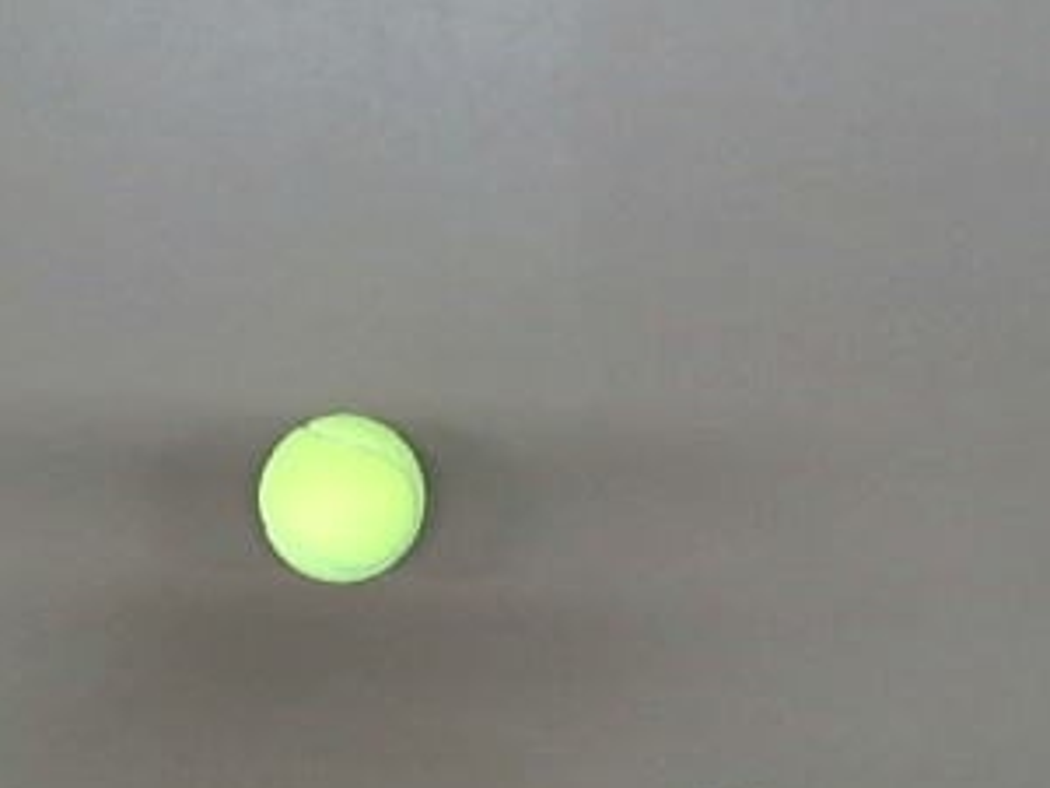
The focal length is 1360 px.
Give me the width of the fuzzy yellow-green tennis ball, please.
6.1cm

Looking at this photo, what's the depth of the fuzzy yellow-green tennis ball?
49.4cm

